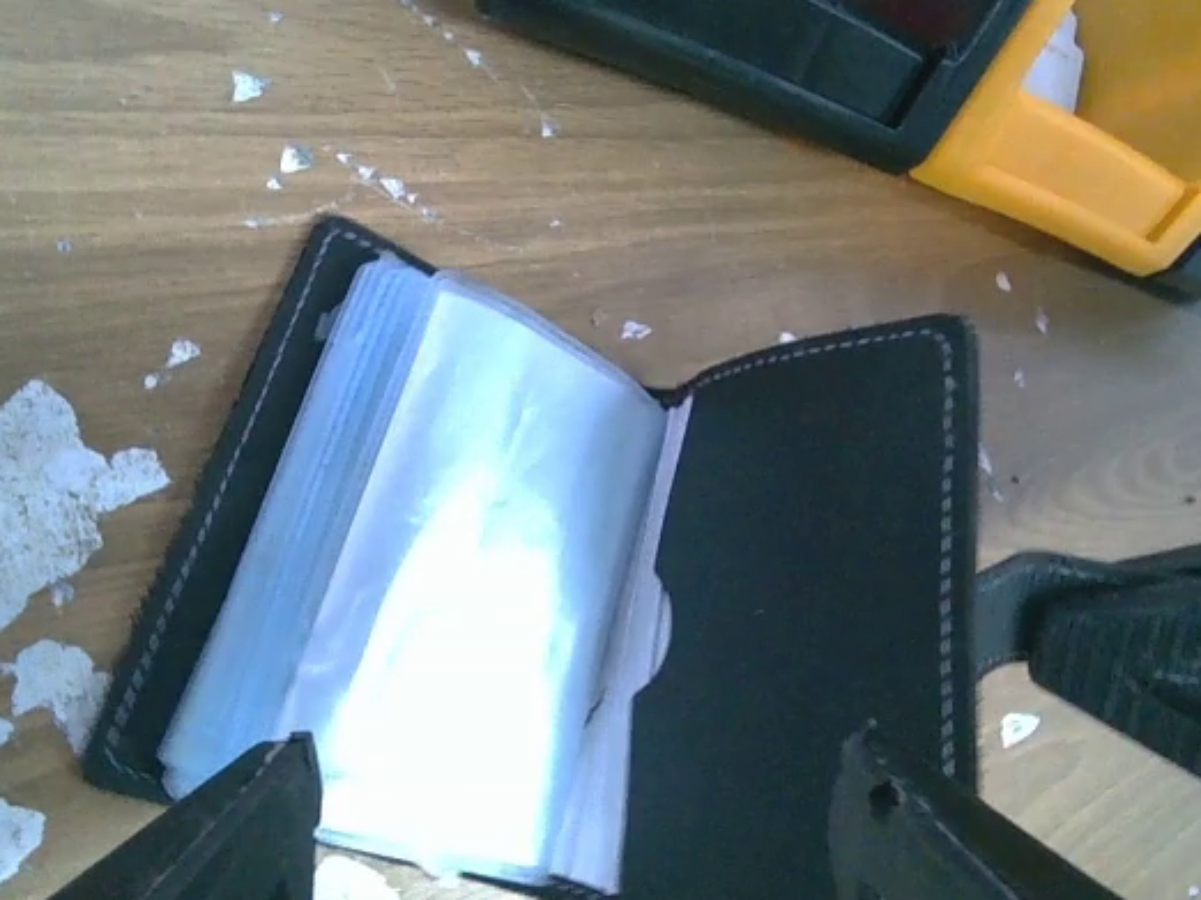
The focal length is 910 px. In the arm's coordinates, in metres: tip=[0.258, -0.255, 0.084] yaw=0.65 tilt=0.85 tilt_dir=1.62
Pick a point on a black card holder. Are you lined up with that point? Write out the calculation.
Black card holder: at (817, 530)
Spot straight below the gripper: (386, 759)
Offset right in the image ≈ 0.060 m
Offset up in the image ≈ 0.035 m
Image right, in the arm's axes = (cos(yaw), sin(yaw)) = (cos(0.65), sin(0.65)) = (0.796, 0.605)
Image up, in the arm's axes = (-sin(yaw), cos(yaw)) = (-0.605, 0.796)
Move = offset right × image right + offset up × image up = 0.060 × (0.796, 0.605) + 0.035 × (-0.605, 0.796) = (0.027, 0.064) m
Target = tip + move = (0.258, -0.255) + (0.027, 0.064) = (0.285, -0.191) m
Length of the move = √(0.027² + 0.064²) = 0.069 m
Lined up (within 0.02 m)? 0.069 ≥ 0.02, so no
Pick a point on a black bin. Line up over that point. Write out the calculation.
Black bin: at (863, 65)
Spot straight below the gripper: (386, 759)
Offset right in the image ≈ 0.097 m
Offset up in the image ≈ 0.144 m
Image right, in the arm's axes = (cos(yaw), sin(yaw)) = (cos(0.65), sin(0.65)) = (0.796, 0.605)
Image up, in the arm's axes = (-sin(yaw), cos(yaw)) = (-0.605, 0.796)
Move = offset right × image right + offset up × image up = 0.097 × (0.796, 0.605) + 0.144 × (-0.605, 0.796) = (-0.010, 0.173) m
Target = tip + move = (0.258, -0.255) + (-0.010, 0.173) = (0.248, -0.082) m
Length of the move = √((-0.010)² + 0.173²) = 0.173 m
Lined up before the move (within 0.02 m)? 0.173 ≥ 0.02, so no
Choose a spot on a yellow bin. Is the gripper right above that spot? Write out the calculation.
Yellow bin: at (1186, 1)
Spot straight below the gripper: (386, 759)
Offset right in the image ≈ 0.237 m
Offset up in the image ≈ 0.213 m
Image right, in the arm's axes = (cos(yaw), sin(yaw)) = (cos(0.65), sin(0.65)) = (0.796, 0.605)
Image up, in the arm's axes = (-sin(yaw), cos(yaw)) = (-0.605, 0.796)
Move = offset right × image right + offset up × image up = 0.237 × (0.796, 0.605) + 0.213 × (-0.605, 0.796) = (0.060, 0.313) m
Target = tip + move = (0.258, -0.255) + (0.060, 0.313) = (0.318, 0.058) m
Length of the move = √(0.060² + 0.313²) = 0.319 m
Lined up (within 0.02 m)? 0.319 ≥ 0.02, so no
